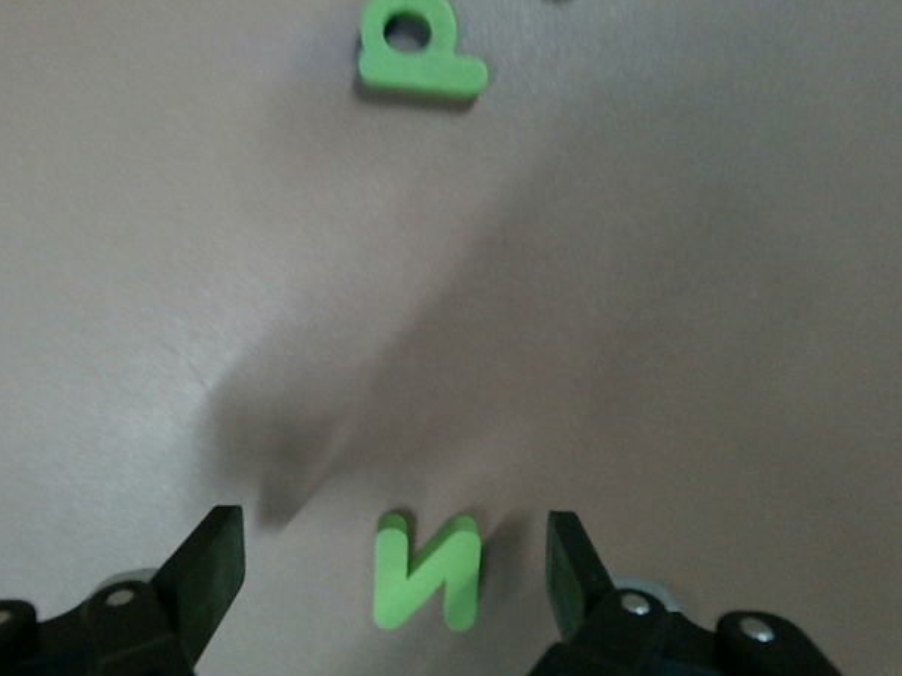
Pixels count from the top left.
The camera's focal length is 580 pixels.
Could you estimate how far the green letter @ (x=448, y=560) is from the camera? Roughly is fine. 163 mm
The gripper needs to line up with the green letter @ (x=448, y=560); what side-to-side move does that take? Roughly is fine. right by 15 mm
